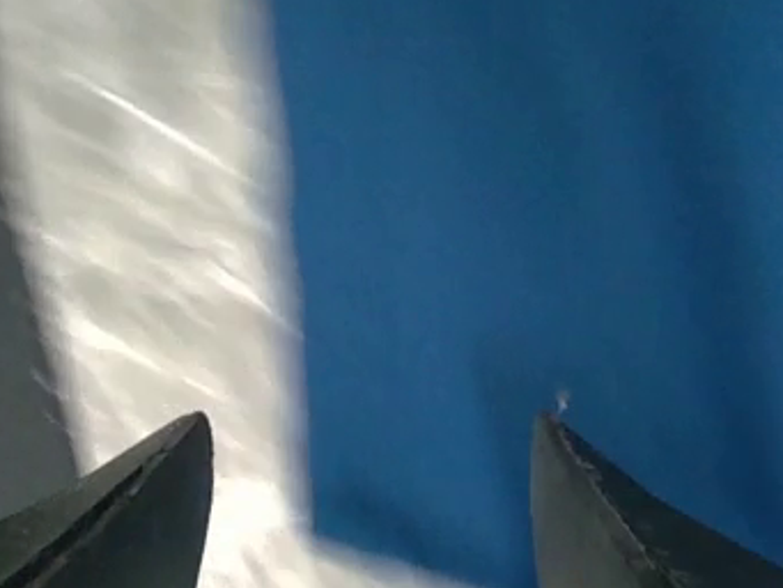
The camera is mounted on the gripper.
In image terms, is the fabric at x=761, y=194 left of the end effector?
1: Yes
2: No
2
How far should I advance the hand so its fingertips are level with the fabric at x=761, y=194?
1: 6.0 cm
2: 22.8 cm
3: 44.4 cm
4: 11.7 cm
1
